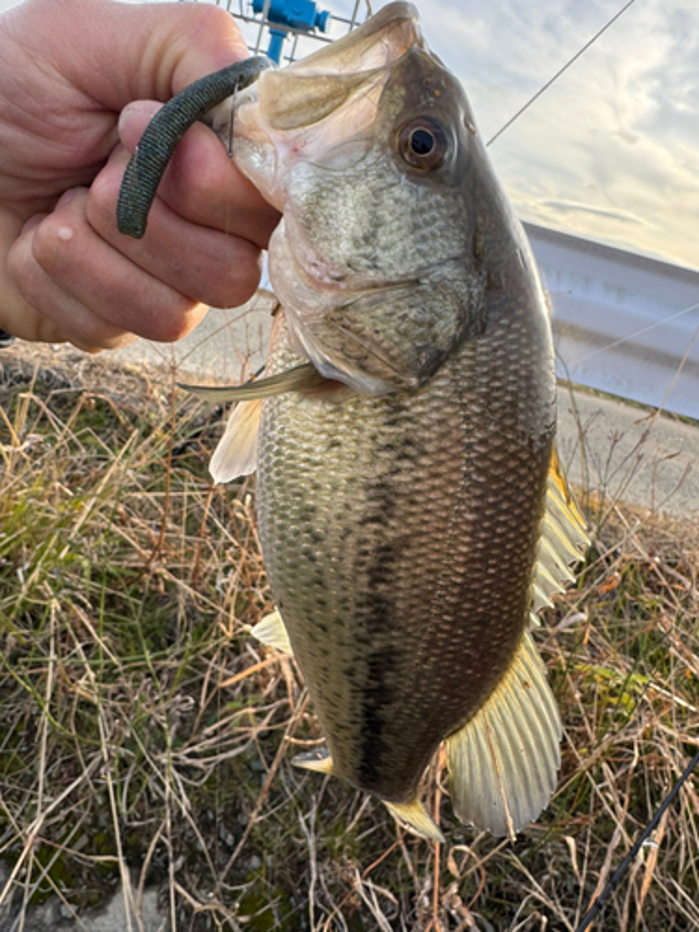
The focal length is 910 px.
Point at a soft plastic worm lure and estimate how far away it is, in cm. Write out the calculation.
Location: (172, 135)
Endpoints: (118, 226), (260, 56)
Size in pixels = sqrt((260 - 118)^2 + (226 - 56)^2) = 222 px
True size ≈ 7.5 cm
Depth = focal length * true size / size in pixels = 910 * 7.5 / 222 = 30.7 cm
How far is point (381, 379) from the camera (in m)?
0.313
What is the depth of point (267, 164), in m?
0.311
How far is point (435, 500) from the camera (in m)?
0.317
